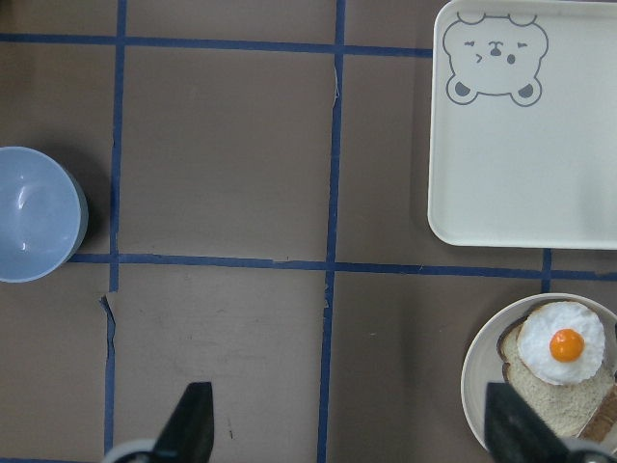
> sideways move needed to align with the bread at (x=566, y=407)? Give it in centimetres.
26.3 centimetres to the right
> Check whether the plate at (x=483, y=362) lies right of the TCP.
yes
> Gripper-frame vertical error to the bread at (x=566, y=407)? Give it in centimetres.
16.4 centimetres down
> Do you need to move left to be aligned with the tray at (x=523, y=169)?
no
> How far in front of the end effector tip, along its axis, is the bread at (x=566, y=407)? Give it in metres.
approx. 0.304 metres
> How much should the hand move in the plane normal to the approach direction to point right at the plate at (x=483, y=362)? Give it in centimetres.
17.8 centimetres to the right, 12.0 centimetres down
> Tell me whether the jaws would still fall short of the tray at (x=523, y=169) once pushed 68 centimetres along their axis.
no
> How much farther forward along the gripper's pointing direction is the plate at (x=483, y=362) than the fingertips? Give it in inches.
approx. 12.7 inches
